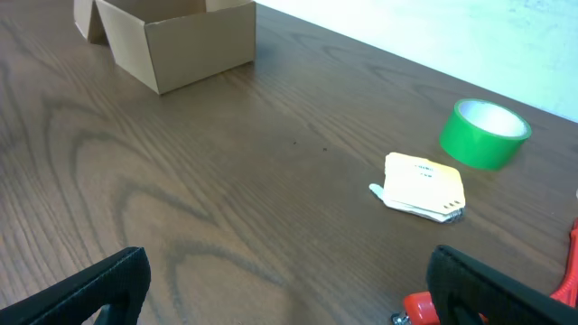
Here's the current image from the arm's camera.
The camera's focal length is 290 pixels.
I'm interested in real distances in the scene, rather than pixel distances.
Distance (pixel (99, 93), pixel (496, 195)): 530 mm
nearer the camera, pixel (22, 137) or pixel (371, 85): Pixel (22, 137)
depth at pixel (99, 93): 414 mm
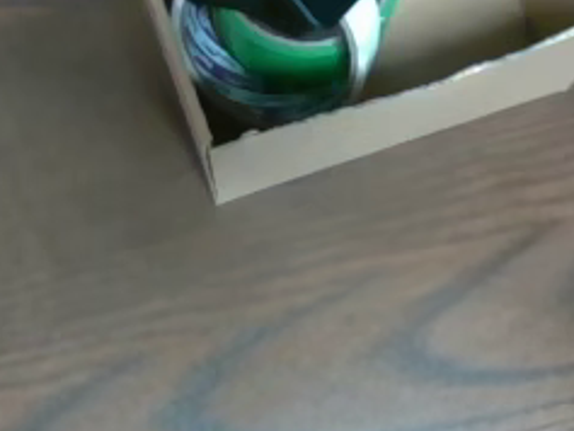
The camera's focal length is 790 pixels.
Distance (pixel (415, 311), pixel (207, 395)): 110 mm
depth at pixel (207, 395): 374 mm
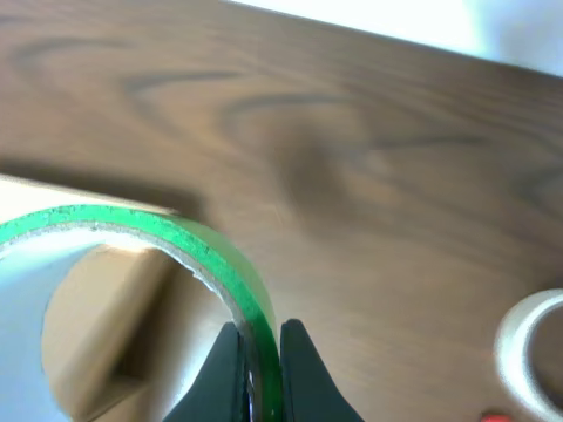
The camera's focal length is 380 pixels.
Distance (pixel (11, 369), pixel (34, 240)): 56 mm
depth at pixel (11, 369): 113 mm
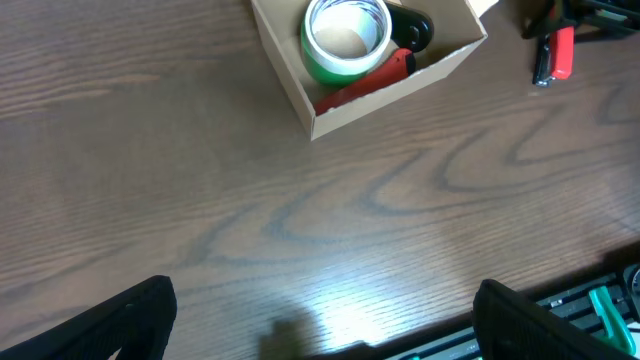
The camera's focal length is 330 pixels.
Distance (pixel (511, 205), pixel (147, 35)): 495 mm
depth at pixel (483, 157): 402 mm
